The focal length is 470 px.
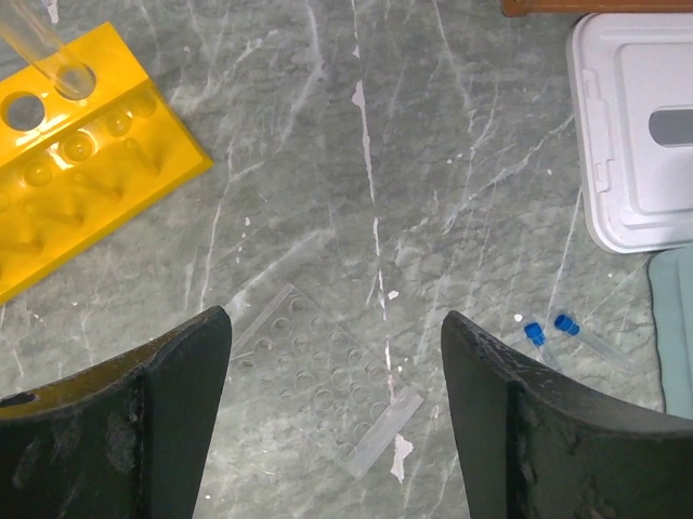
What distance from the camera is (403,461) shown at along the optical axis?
374mm

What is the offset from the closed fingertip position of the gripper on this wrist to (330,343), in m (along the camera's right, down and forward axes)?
(-0.009, 0.048, 0.219)

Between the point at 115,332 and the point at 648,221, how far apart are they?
0.447 metres

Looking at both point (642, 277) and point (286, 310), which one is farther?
point (642, 277)

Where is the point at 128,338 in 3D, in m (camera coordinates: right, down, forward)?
(-0.160, 0.059, 0.345)

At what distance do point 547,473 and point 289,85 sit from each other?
35.6 cm

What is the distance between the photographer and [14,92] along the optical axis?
10.06 inches

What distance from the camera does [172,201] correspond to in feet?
1.160

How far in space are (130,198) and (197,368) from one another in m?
0.258

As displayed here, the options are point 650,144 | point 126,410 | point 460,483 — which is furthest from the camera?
point 650,144

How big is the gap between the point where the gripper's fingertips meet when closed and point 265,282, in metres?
0.221

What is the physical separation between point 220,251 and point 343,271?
9.6cm

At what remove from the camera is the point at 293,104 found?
1.220 ft

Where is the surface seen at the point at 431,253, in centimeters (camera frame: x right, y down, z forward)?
(7.0, -0.5, 38.5)

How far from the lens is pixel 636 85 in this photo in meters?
0.406

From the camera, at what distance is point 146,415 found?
0.291 ft

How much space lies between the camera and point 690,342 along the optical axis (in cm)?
37.0

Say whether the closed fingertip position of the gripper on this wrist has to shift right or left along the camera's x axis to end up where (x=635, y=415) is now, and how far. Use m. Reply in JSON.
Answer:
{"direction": "right", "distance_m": 0.047}

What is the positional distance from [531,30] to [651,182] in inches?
6.71

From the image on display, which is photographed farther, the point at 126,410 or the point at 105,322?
the point at 105,322

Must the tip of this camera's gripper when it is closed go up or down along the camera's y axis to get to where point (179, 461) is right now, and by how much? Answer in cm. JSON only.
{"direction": "down", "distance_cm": 2.8}

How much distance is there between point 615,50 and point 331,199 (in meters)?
0.285

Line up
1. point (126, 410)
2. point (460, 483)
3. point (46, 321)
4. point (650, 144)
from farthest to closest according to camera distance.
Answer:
point (650, 144) > point (460, 483) > point (46, 321) > point (126, 410)

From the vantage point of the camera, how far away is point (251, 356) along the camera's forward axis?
0.358 m

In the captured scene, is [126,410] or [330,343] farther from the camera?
[330,343]

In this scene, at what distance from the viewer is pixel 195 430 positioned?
0.117 metres

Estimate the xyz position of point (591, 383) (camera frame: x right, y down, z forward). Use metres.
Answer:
(0.216, 0.109, 0.405)
